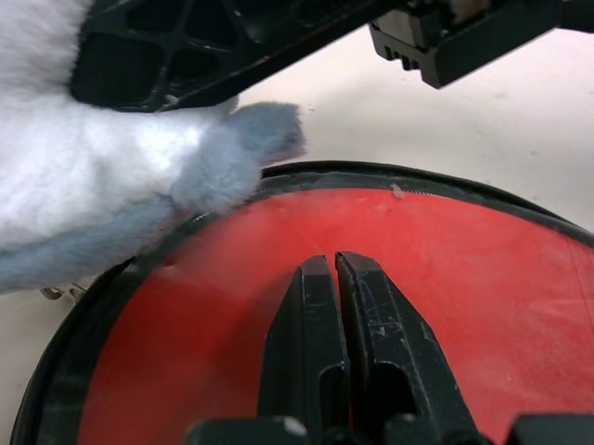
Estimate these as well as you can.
- Is it the case that point (x=356, y=368) lies farther from the camera than point (x=352, y=186)? Answer yes or no.
= No
- point (x=71, y=357) further than 8 inches from cam
Answer yes or no.
= No
- the depth at point (x=229, y=197)? In inches, please. Digits only.
= 2.8
- how far between point (x=230, y=83) and point (x=229, y=197)
In inches, please. Digits only.
= 0.9
